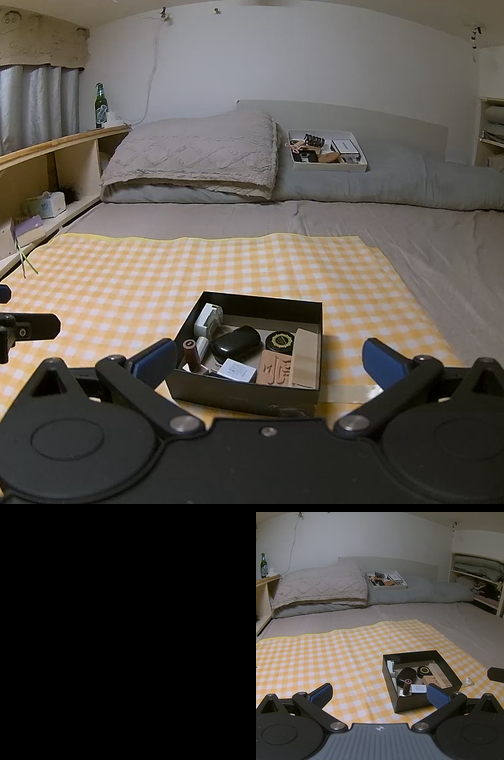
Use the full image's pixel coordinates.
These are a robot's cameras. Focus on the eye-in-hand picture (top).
> For my depth test, please say which of the carved wooden stamp seen at (275, 368) and the white plug adapter seen at (209, 320) is the farther object.
white plug adapter
> What is the depth value of the wooden block seen at (306, 359)? Report lengths in metres. Number only.
0.383
> What distance separates the gold emblem seen at (280, 340) from the camera? Report lengths in metres. Number only.
0.426
> What depth does the camera see the black oval case seen at (237, 342) at? Report lengths in metres. Number only.
0.417
> Which sits in front relative to the camera, the black open-topped box seen at (250, 396) or the small white card box seen at (346, 147)?
black open-topped box
> How far into the scene is the brown cylinder seen at (192, 351), counting from the camera? Report lengths in metres. Number only.
0.331
> Can you tell if the yellow-and-white checked cloth seen at (188, 279) is closer to the camera than pixel (410, 194)? (yes/no)
yes
> what depth is the bed seen at (440, 248) at
Report lengths in metres. Number only.
0.737
